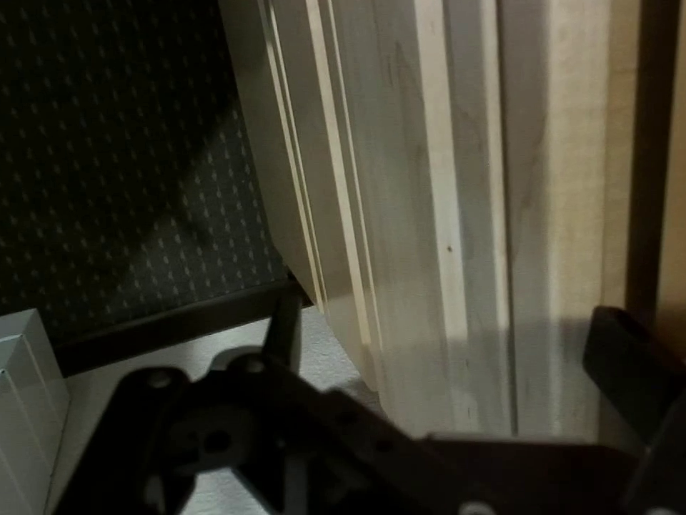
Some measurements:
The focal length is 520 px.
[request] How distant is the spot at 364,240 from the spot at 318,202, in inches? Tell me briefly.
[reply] About 4.1 inches apart.
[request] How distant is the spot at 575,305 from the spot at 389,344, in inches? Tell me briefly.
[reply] About 7.4 inches apart.
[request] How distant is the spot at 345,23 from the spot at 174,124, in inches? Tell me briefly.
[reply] About 22.3 inches apart.
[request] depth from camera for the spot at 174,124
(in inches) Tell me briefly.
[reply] Roughly 30.0 inches from the viewpoint.
